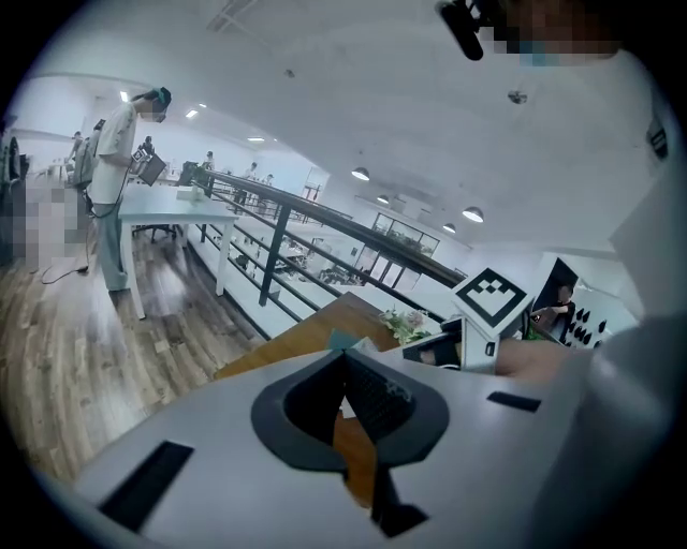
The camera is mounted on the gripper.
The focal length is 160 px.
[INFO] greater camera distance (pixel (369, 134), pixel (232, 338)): pixel (369, 134)
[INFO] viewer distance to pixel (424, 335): 48 centimetres
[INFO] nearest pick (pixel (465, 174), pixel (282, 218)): pixel (282, 218)
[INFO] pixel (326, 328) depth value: 45 centimetres
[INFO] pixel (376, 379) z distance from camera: 7 centimetres
